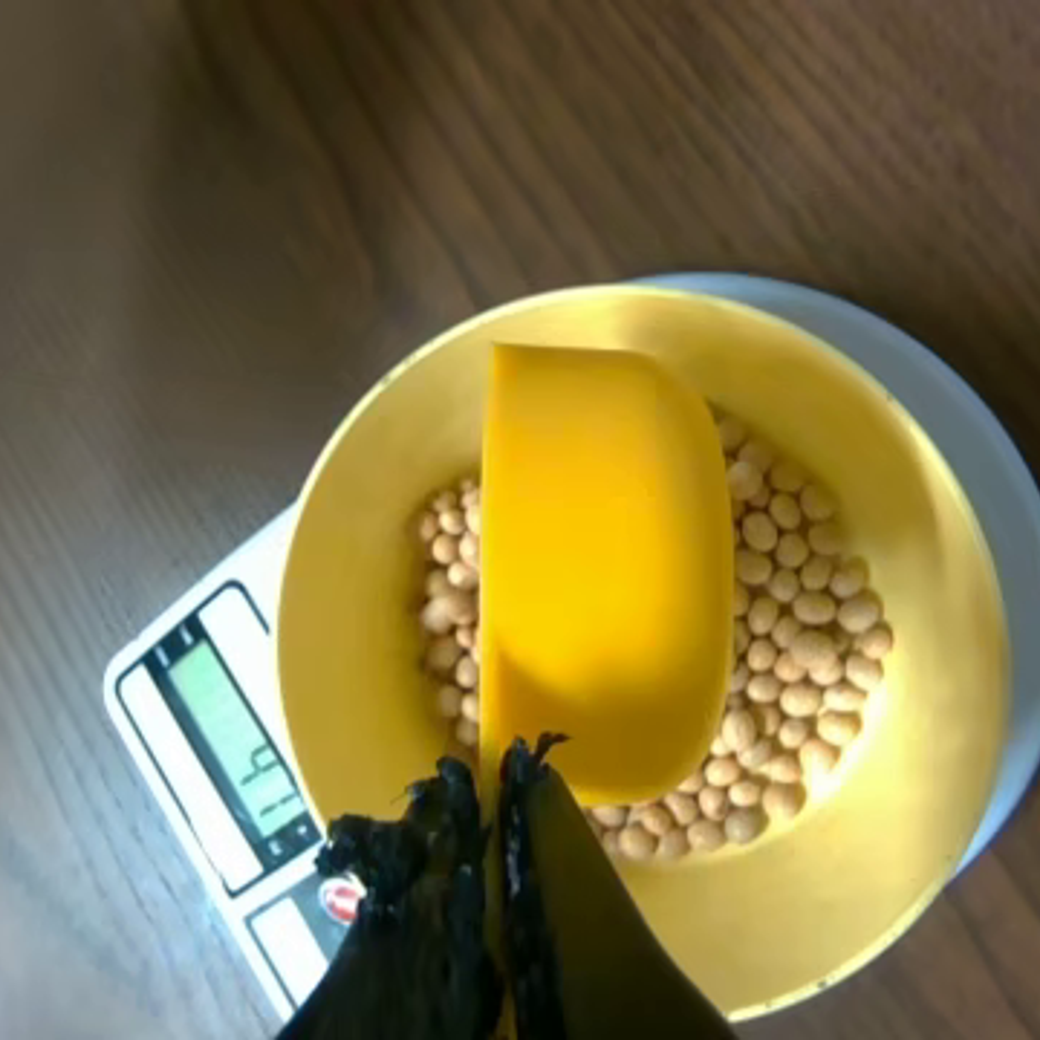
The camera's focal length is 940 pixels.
**Locate the bowl and estimate the distance from the camera (cm).**
(359, 550), 18.2cm

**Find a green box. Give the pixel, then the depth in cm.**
No green box in view, so I can't say.

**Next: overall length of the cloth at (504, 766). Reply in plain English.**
I'd need a view that shows the cloth, and this one doesn't.

**Measure the width of the scoop at (602, 564) from the image. Reply in plain English.**
Somewhere near 3.4cm.

